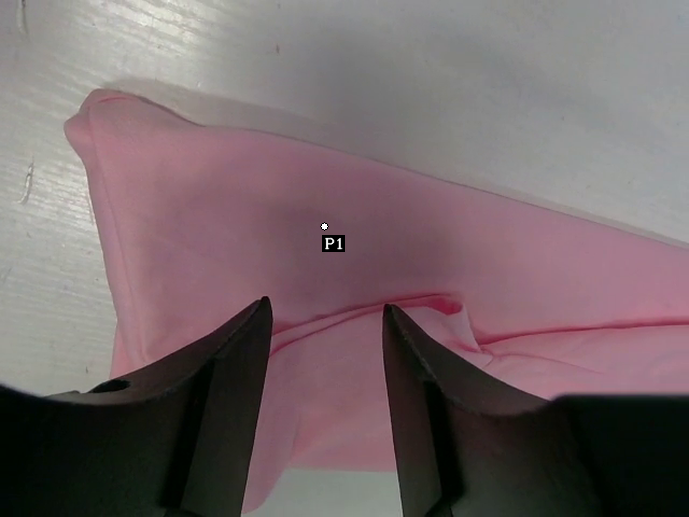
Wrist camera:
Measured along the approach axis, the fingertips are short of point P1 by 2 inches.
